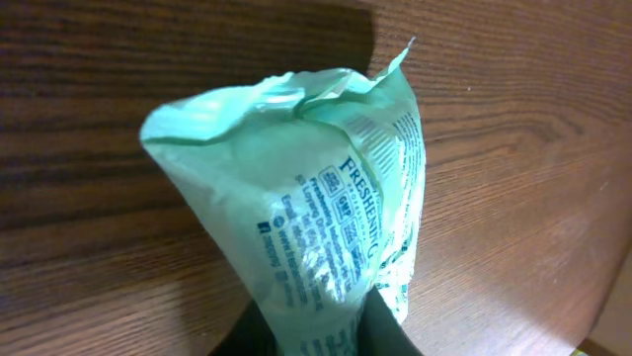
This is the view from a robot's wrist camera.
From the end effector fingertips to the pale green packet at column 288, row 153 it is 0.05 metres.
